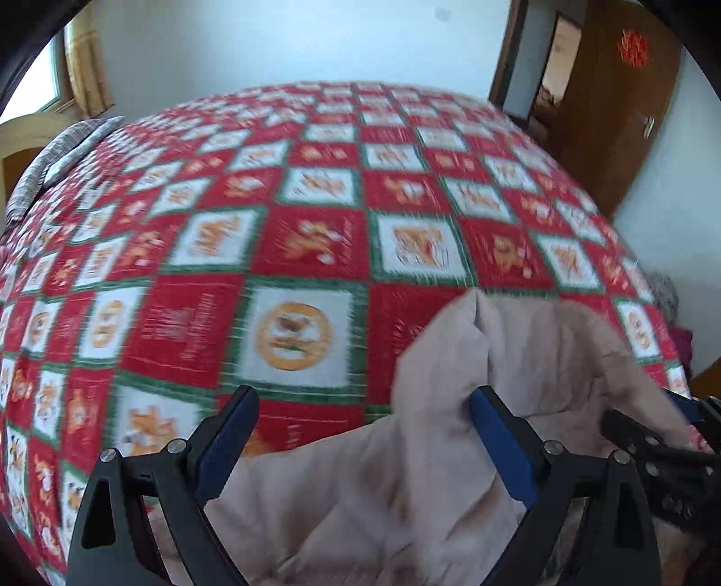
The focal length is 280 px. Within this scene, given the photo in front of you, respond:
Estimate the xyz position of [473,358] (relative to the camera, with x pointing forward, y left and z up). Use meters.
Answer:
(0.125, -0.053, -0.023)

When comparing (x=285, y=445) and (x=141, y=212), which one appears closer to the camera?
(x=285, y=445)

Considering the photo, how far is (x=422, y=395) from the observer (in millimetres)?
118

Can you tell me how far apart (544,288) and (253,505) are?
0.954 ft

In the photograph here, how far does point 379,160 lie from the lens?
33.7 centimetres

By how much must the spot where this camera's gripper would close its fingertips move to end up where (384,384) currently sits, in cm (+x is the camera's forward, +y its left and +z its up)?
(4.3, -1.4, -1.3)

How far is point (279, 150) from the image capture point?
34.4 cm

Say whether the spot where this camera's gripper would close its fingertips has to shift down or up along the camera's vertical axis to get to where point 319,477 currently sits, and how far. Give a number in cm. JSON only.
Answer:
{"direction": "down", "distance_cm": 5.1}

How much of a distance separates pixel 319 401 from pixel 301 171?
272mm

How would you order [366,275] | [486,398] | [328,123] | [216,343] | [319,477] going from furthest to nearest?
[328,123] → [366,275] → [216,343] → [319,477] → [486,398]

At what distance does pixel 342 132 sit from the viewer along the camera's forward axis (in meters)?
0.396

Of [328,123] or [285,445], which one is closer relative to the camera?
[285,445]

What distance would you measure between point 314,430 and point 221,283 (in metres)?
0.134

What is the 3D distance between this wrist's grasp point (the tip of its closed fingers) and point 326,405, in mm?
46

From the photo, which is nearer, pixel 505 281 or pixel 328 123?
pixel 505 281

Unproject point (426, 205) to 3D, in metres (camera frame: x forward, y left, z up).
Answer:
(0.281, -0.068, 0.113)

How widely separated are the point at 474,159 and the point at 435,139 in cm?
8.2

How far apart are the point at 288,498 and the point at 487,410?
10.5cm

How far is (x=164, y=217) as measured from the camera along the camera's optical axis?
0.823 ft

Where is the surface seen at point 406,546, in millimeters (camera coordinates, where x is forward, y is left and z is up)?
(103, -22, -122)

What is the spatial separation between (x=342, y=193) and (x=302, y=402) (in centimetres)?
21.9

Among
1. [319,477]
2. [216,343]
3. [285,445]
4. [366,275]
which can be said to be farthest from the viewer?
[366,275]

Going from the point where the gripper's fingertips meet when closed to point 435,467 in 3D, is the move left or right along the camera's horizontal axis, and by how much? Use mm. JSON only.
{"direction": "right", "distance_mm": 32}

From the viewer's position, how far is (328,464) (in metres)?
0.127

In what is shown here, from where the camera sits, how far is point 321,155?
0.336m

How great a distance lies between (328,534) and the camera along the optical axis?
0.105 metres

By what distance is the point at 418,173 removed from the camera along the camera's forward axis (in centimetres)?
32.3
